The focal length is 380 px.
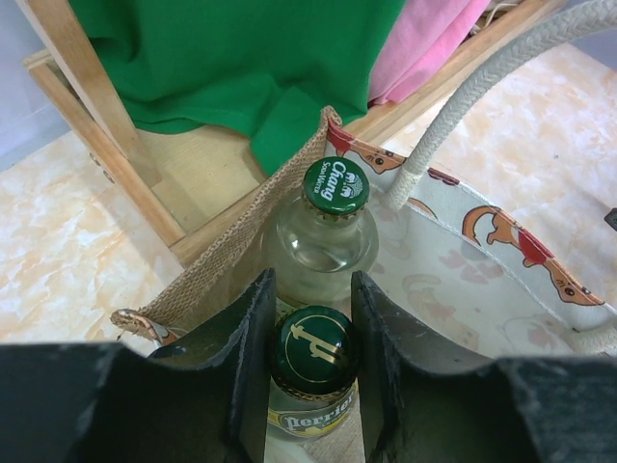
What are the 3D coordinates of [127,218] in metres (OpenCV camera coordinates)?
(-0.156, -0.011, 0.315)

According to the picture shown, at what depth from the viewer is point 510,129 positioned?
15.39 inches

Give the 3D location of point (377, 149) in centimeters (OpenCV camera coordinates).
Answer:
(3.1, -3.9, 18.1)

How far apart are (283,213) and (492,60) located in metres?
0.10

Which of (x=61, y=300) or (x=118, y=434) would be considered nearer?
(x=118, y=434)

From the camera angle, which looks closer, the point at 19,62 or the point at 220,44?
the point at 220,44

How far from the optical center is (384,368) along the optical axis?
0.267 ft

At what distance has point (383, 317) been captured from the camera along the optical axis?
0.10 m

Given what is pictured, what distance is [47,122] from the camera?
13.97 inches

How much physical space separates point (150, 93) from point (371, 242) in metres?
0.24

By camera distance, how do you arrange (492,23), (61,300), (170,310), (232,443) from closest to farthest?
1. (232,443)
2. (170,310)
3. (61,300)
4. (492,23)

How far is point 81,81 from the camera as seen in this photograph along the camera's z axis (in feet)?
0.70

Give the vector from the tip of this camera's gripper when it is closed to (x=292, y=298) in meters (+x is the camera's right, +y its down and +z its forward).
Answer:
(-0.012, 0.016, 0.050)

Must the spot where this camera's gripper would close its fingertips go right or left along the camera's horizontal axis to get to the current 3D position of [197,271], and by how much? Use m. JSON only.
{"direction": "left", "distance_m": 0.047}

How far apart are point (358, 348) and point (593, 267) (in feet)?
1.06

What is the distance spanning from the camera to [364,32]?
23.7 centimetres

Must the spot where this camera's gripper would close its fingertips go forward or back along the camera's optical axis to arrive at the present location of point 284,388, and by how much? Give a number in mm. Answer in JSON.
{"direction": "back", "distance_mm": 37}

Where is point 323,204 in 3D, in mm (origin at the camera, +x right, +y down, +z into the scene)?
(4, -11, 144)

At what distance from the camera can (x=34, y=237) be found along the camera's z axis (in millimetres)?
301

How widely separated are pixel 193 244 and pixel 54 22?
0.14m

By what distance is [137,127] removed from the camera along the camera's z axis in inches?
13.56

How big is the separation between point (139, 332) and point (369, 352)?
0.09 m

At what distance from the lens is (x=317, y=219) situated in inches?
6.00

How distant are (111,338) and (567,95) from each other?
51.4cm

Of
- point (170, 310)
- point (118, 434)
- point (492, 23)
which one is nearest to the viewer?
point (118, 434)

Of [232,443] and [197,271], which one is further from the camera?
[197,271]

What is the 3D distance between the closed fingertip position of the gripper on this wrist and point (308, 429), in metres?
0.06
